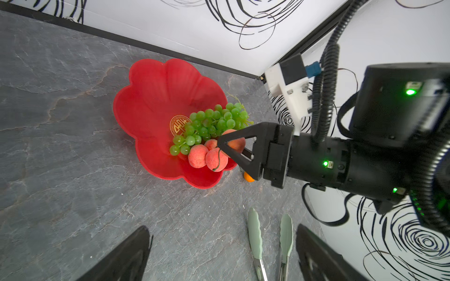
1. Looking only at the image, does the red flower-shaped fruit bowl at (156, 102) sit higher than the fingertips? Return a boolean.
true
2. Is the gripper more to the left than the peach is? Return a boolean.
true
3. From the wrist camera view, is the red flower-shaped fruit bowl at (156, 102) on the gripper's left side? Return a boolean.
true
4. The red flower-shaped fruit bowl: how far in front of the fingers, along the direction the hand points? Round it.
26 cm
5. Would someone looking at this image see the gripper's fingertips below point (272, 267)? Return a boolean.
false
